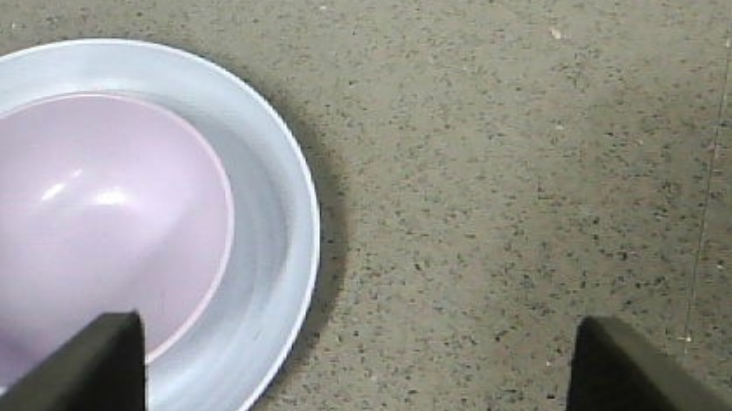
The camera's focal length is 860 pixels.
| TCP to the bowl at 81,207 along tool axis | 272 millimeters. |
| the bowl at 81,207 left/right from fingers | Left: 129 millimeters. |
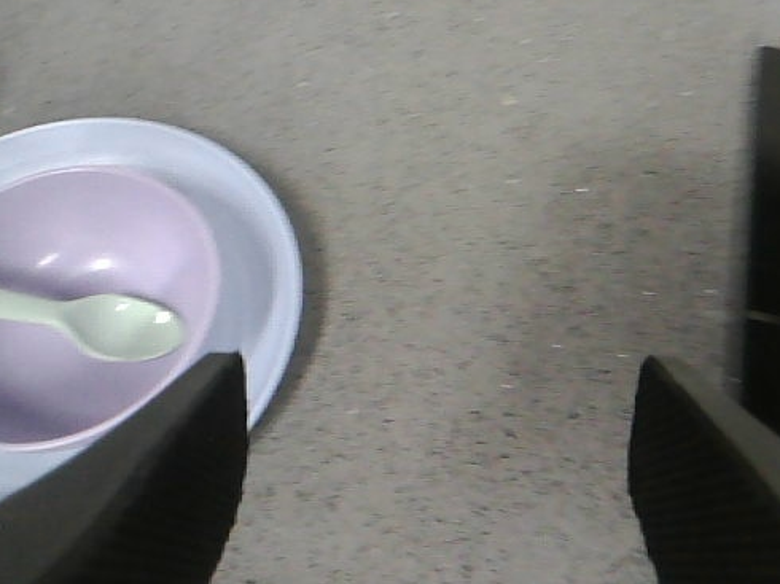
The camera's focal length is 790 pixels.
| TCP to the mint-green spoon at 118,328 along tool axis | 233 millimeters. |
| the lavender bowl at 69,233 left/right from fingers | Left: 186 millimeters. |
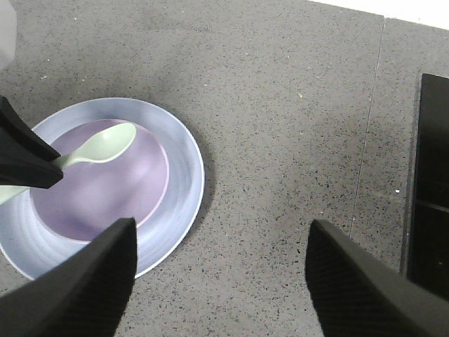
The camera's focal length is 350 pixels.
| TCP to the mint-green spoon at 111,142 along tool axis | 199 millimeters. |
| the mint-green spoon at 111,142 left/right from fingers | Left: 100 millimeters. |
